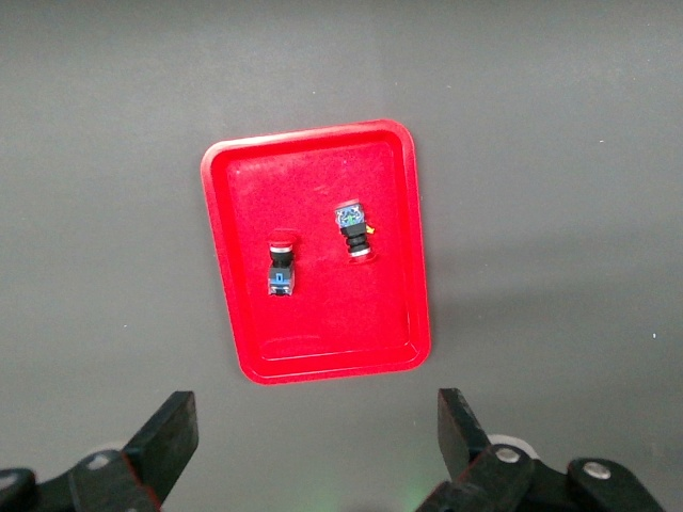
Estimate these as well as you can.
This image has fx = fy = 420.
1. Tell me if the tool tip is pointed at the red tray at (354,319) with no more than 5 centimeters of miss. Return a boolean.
false
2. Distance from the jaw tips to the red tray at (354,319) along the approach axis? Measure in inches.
16.4
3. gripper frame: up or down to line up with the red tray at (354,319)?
down
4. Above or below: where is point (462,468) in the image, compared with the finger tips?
below
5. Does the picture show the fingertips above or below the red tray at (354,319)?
below
